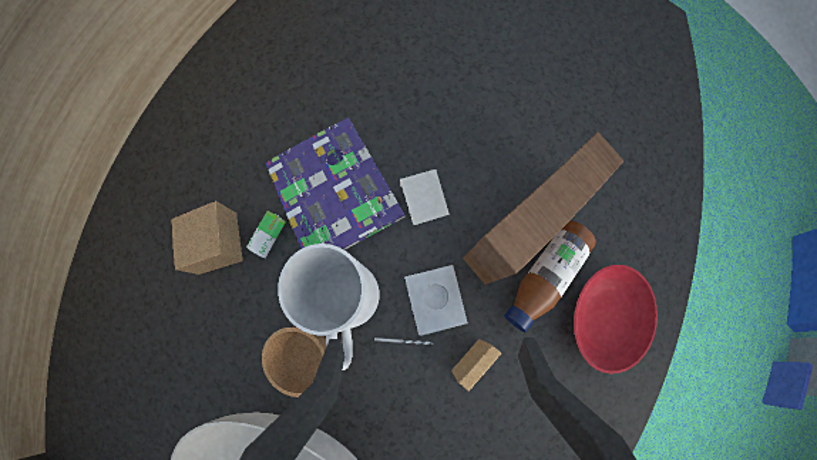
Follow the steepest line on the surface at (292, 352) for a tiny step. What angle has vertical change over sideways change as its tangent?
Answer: 0°
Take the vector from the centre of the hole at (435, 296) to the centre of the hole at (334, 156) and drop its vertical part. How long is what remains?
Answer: 8 in
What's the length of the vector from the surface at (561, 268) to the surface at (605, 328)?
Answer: 5 in
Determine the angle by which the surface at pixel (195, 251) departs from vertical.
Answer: 90°
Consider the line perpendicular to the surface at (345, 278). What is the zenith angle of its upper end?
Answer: 0°
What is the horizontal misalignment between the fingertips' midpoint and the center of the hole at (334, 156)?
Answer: 9 in
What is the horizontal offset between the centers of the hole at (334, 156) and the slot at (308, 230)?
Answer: 4 in
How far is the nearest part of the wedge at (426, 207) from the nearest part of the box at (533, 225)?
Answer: 2 in
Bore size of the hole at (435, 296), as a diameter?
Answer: 1 in
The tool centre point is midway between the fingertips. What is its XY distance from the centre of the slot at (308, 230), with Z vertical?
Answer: 6 in
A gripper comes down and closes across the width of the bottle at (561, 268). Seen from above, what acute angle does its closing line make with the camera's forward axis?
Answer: 48°
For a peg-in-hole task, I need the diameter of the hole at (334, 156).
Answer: 1 in
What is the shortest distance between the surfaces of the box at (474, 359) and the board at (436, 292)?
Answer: 1 in
